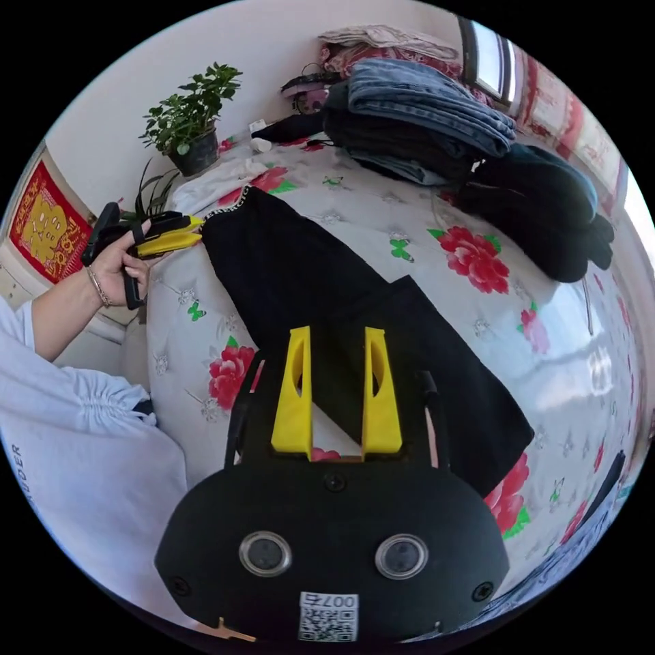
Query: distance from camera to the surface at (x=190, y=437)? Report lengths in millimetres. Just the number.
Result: 212
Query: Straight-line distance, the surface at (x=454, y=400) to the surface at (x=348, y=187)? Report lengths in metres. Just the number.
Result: 0.486
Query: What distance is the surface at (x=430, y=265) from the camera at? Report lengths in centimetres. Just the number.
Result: 28.5
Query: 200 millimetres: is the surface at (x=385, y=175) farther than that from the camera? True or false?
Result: true
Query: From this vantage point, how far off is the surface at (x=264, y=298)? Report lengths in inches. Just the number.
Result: 11.0
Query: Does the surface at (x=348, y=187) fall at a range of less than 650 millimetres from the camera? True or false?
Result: true
